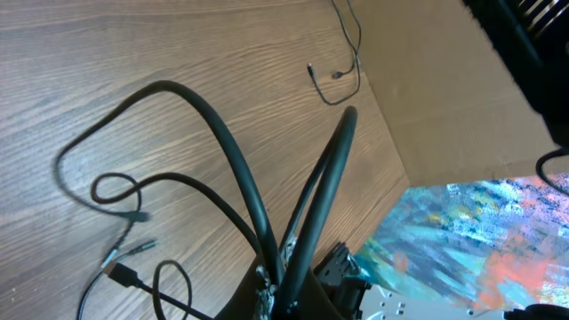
What's the depth of the spot at (33, 229) in this frame? In centimeters, please. Roughly is fine. Just the number. -> 35
What's the depth of the spot at (196, 154) in this frame? In centimeters, please. Roughly is fine. Just the number. -> 51
What's the depth of the spot at (113, 237) in this frame? In centimeters, please. Roughly is fine. Just the number. -> 41
What's the depth of the spot at (491, 268) in this frame? In centimeters, please. Roughly is fine. Just the number. -> 91
